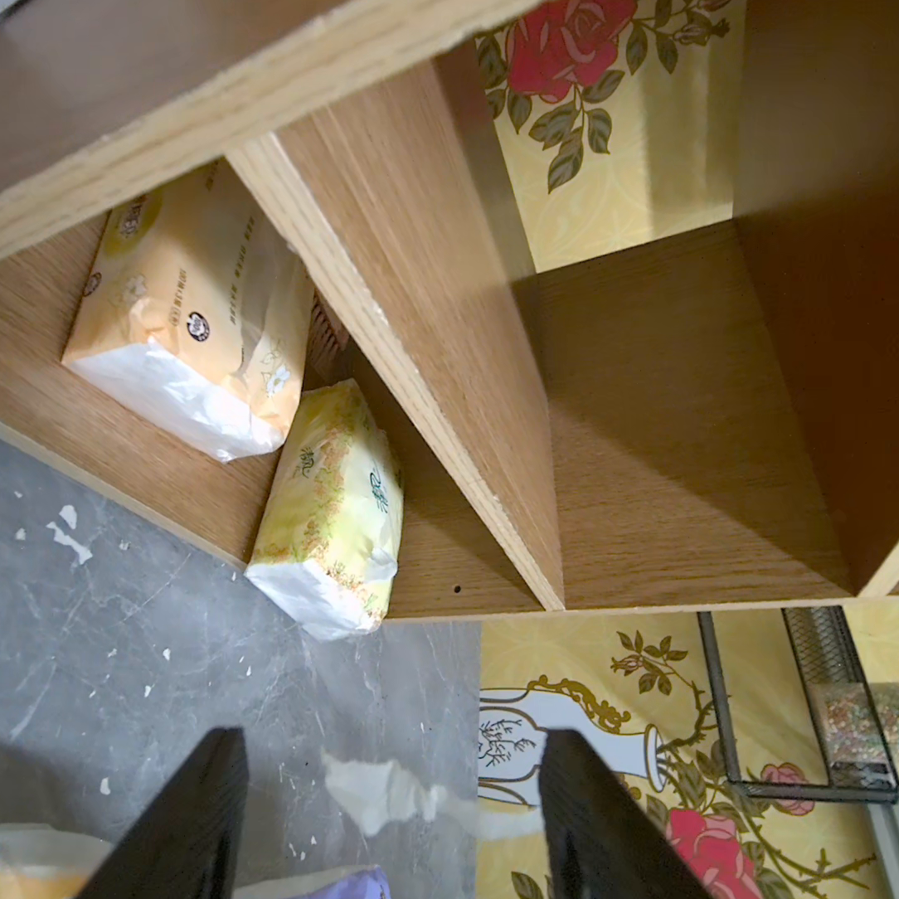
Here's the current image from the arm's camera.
The tan tissue pack at column 190, row 333 — left of the gripper or not? Reply YES or NO.
YES
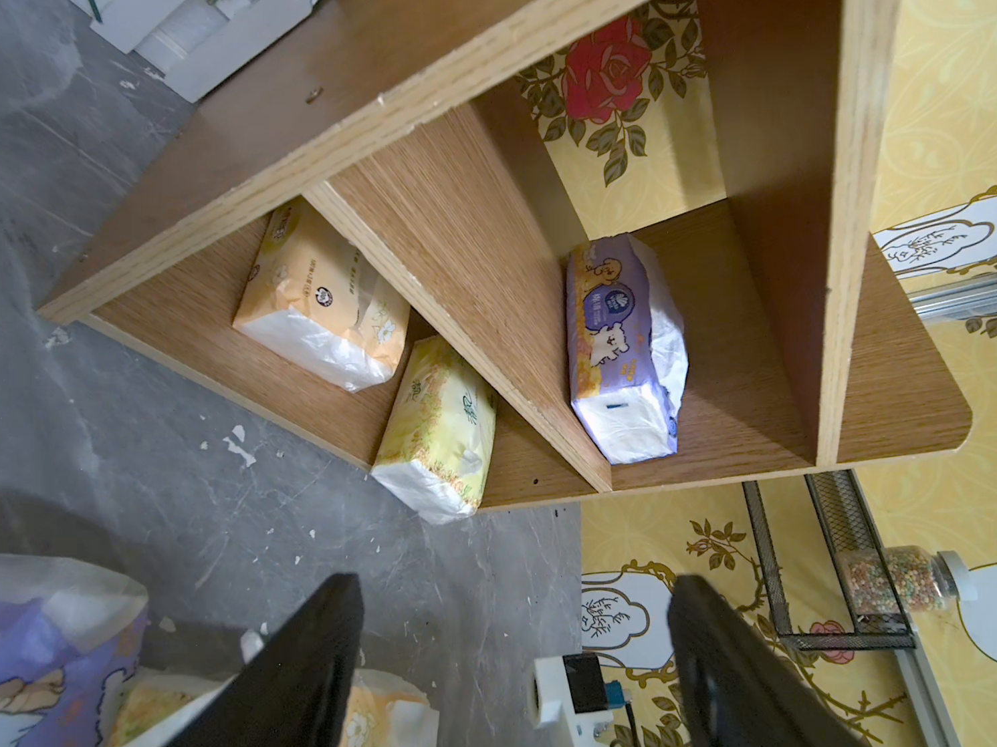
The lavender tissue pack — left of the gripper or not? Reply YES or NO.
NO
